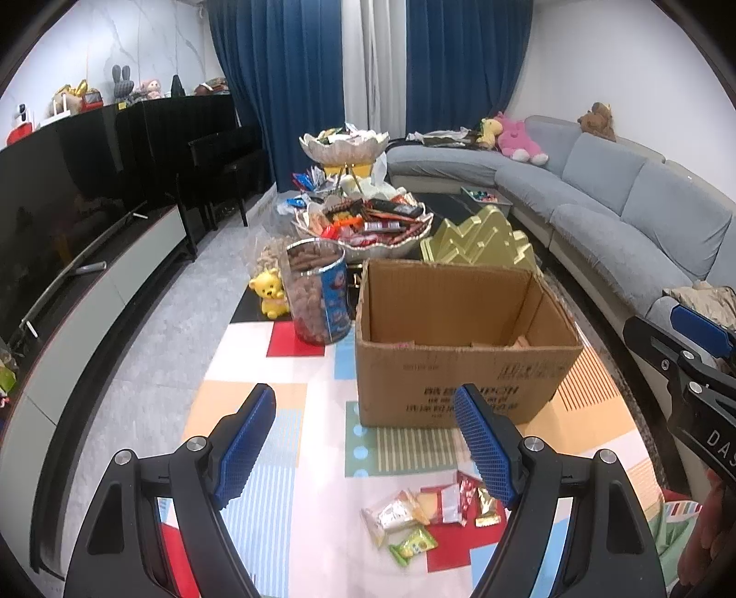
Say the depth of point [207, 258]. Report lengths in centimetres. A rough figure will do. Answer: roughly 156 centimetres
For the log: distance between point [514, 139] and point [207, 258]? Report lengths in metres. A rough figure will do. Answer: roughly 2.46 metres
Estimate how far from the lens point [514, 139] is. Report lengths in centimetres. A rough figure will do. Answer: roughly 176 centimetres
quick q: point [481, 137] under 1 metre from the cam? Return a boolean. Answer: false
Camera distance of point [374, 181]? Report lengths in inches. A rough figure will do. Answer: roughly 31 inches
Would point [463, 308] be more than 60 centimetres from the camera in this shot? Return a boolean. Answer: false
